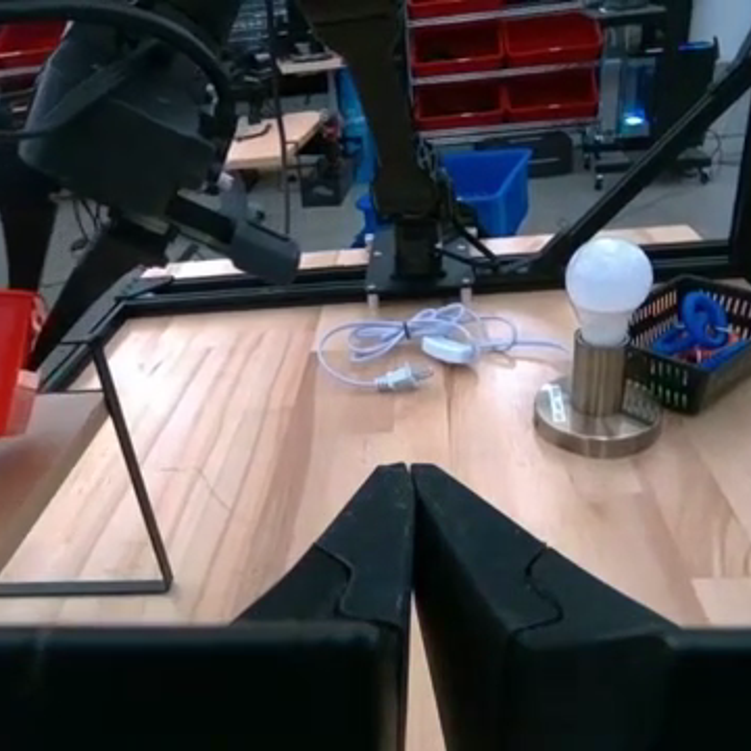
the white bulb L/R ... right
